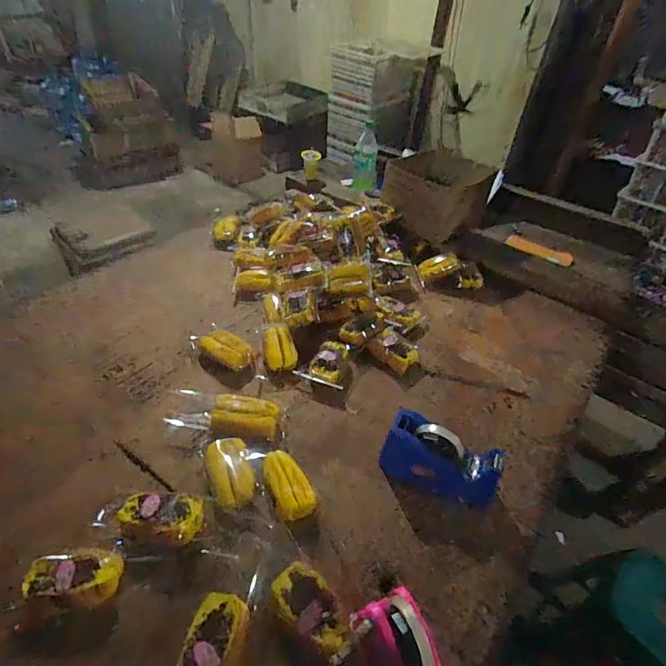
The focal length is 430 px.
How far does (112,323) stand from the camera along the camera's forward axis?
98.5 centimetres

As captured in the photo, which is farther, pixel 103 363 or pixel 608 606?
pixel 103 363

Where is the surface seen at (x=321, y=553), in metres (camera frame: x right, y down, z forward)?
(-0.018, 0.339, 0.656)

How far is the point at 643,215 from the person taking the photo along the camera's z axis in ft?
5.63

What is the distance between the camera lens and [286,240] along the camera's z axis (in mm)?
1218

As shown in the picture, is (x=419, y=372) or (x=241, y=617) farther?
(x=419, y=372)

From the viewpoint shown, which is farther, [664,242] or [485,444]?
[664,242]

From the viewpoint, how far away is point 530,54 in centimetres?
217.9

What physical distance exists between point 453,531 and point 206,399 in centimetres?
51.4

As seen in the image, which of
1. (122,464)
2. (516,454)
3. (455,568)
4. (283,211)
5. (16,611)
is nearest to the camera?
(16,611)

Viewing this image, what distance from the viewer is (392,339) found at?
0.97 metres

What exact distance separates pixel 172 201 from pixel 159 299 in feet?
5.31

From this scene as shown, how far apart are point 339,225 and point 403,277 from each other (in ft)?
0.74

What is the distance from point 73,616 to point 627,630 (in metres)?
0.71

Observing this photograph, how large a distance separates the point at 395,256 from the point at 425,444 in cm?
61.2

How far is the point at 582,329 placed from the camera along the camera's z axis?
1.06 metres

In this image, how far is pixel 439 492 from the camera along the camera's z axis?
695 millimetres

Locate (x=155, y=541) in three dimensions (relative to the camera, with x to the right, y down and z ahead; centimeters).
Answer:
(-25.7, 30.2, 61.6)

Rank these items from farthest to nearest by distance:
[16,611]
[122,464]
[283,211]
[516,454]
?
[283,211], [516,454], [122,464], [16,611]

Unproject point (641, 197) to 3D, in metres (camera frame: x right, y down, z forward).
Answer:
(1.203, -0.527, 1.662)

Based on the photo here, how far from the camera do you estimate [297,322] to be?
951 mm

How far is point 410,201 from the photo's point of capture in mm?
1299

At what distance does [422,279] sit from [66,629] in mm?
1035
